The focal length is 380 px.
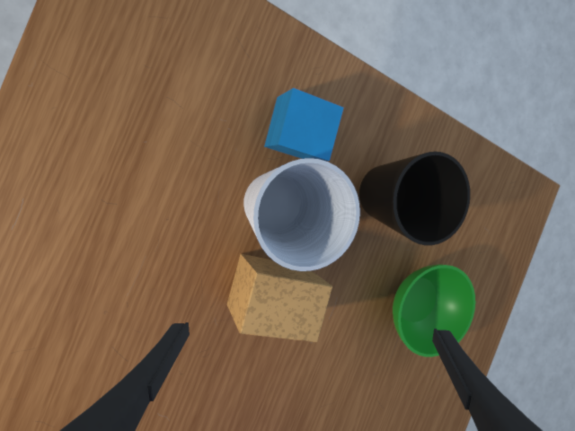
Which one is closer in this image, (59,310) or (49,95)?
(49,95)

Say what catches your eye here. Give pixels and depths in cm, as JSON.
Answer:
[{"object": "block", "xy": [304, 126], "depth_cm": 29.6}, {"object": "bowl", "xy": [433, 306], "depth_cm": 41.1}, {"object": "box", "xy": [278, 300], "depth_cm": 28.8}, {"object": "cup", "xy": [304, 213], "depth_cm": 33.8}]

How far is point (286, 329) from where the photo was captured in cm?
29.3

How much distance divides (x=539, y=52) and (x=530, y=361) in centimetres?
138.9

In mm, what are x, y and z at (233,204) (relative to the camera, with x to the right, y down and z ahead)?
(-47, -10, 332)

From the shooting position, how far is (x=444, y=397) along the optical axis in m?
0.44

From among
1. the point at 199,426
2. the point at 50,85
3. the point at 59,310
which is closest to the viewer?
the point at 50,85

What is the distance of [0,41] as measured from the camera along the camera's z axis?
37.83 inches

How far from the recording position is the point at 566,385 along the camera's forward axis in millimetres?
1812

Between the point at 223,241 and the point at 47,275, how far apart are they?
0.13 meters

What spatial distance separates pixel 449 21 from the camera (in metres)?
1.33

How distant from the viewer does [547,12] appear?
57.77 inches

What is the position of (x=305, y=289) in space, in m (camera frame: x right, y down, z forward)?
(0.014, 0.058, 0.294)

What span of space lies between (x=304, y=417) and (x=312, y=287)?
0.17 meters

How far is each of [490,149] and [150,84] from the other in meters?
0.36

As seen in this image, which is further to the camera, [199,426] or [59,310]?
[199,426]

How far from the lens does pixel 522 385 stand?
5.603 ft

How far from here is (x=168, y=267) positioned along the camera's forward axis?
1.059 ft
